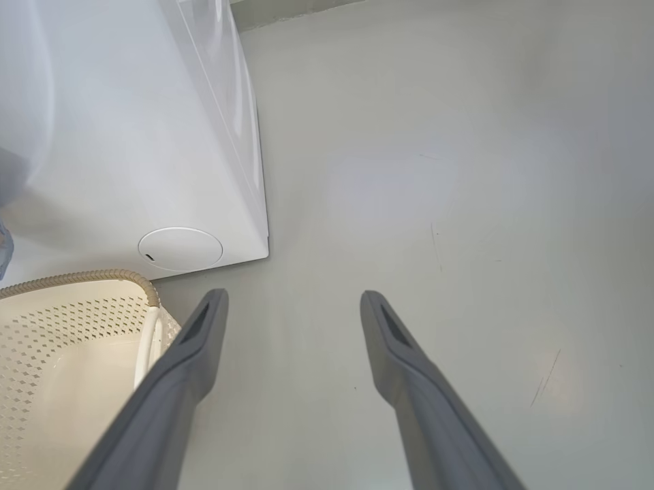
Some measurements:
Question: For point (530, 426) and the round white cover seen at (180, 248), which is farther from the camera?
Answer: The round white cover seen at (180, 248) is further.

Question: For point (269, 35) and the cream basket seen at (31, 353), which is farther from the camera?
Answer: Point (269, 35) is further.

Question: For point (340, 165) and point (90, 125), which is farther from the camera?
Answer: Point (340, 165) is further.

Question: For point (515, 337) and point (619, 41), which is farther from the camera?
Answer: Point (619, 41) is further.

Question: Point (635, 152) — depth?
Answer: That's 50.5 cm.

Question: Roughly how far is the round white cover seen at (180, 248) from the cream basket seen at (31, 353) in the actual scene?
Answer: Looks like 25.5 cm.

